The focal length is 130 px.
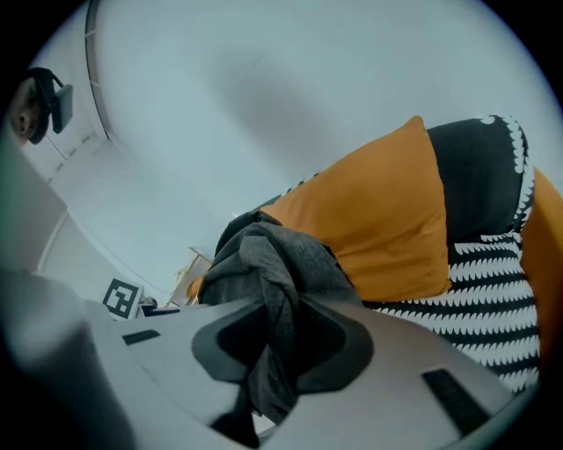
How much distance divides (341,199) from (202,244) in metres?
1.723

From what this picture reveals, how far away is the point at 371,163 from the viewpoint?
20.7cm

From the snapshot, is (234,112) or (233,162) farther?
(233,162)

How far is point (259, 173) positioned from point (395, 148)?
19.31 inches

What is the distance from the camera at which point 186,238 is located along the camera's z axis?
1402 mm

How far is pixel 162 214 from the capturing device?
123.9cm

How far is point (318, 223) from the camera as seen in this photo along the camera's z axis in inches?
12.55

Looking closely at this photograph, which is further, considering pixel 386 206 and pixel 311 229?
pixel 311 229

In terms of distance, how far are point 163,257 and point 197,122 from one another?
4.967 feet

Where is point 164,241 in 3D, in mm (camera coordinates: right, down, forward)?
(-1388, 185, 1228)

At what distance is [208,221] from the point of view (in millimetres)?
1321

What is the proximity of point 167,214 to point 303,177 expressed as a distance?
1666mm

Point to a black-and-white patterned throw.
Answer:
(493,264)

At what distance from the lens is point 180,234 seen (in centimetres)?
136.2

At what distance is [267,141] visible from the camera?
41.7cm

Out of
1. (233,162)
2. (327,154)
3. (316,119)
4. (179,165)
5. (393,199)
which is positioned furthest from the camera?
(179,165)

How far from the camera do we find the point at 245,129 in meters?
0.409

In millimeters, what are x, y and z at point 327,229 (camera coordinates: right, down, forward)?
(105, 11, 308)
